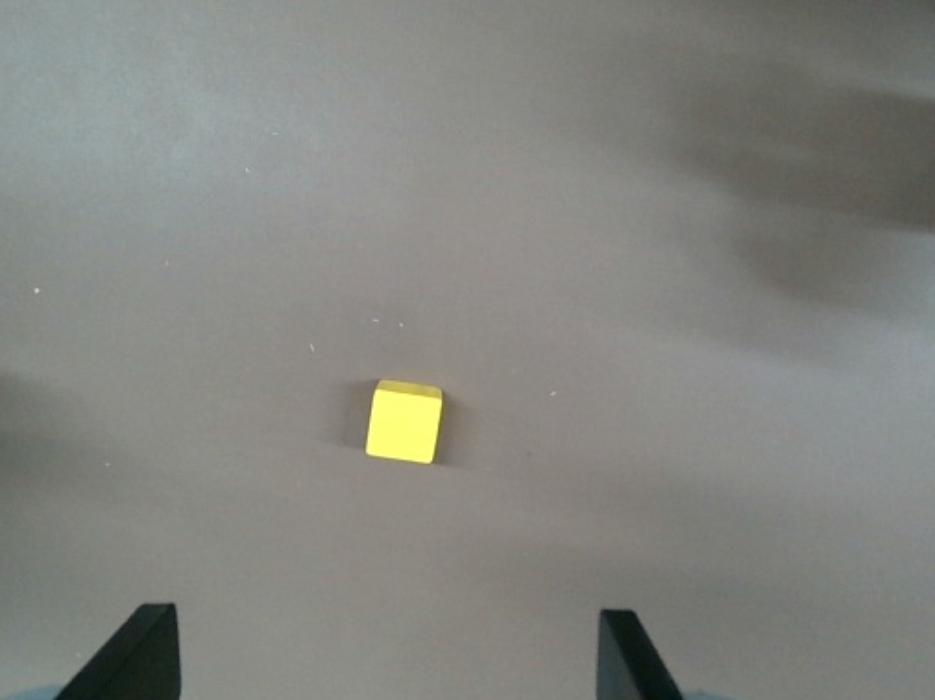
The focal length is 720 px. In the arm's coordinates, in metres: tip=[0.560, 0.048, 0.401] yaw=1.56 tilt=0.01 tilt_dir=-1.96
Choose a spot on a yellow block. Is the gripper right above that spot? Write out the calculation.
Yellow block: pixel (407, 409)
Where the gripper would land: (428, 391)
Offset right in the image ~ -0.015 m
Offset up in the image ~ -0.010 m
Image right, in the arm's axes = (cos(yaw), sin(yaw)) = (cos(1.56), sin(1.56)) = (0.011, 1.000)
Image up, in the arm's axes = (-sin(yaw), cos(yaw)) = (-1.000, 0.011)
Move = offset right * image right + offset up * image up = -0.015 * (0.011, 1.000) + (-0.010) * (-1.000, 0.011) = (0.010, -0.015) m
Target = tip + move = (0.560, 0.048) + (0.010, -0.015) = (0.570, 0.033) m
Distance to move = sqrt(0.010**2 + (-0.015)**2) = 0.018 m
Lined up (within 0.02 m)? 0.018 < 0.02, so yes
